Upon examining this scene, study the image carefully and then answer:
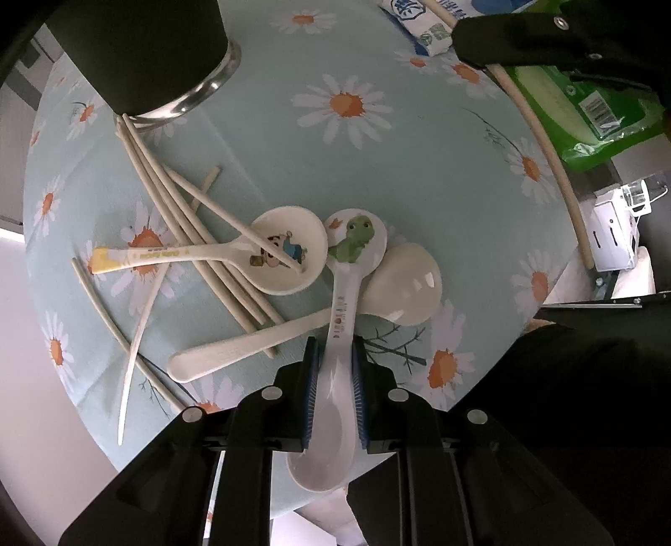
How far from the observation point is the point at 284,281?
0.120 metres

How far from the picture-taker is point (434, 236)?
0.137m

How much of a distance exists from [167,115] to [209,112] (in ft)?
0.114

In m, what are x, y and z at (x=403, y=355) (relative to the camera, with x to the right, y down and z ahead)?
(0.035, 0.039, 0.130)

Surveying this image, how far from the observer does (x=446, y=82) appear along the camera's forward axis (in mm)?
152

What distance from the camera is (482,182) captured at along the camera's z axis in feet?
0.479

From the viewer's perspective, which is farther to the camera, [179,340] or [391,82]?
[391,82]

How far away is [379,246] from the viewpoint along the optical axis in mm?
117

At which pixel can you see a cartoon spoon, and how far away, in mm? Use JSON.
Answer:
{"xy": [265, 255], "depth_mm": 120}

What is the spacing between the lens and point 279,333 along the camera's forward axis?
12.0 cm

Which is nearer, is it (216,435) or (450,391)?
(216,435)

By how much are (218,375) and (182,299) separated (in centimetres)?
4.3

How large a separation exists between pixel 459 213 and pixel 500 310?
0.215 ft

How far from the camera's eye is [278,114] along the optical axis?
5.22 inches

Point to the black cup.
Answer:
(143, 55)

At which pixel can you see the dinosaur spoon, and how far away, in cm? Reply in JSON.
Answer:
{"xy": [342, 319], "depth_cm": 11.8}

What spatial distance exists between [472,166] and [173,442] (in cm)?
20.8

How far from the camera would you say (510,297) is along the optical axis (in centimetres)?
14.1

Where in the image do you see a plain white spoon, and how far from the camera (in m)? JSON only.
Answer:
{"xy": [394, 290], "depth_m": 0.124}

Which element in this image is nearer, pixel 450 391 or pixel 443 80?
pixel 450 391

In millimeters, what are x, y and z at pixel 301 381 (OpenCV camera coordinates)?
(-13, 35, 86)
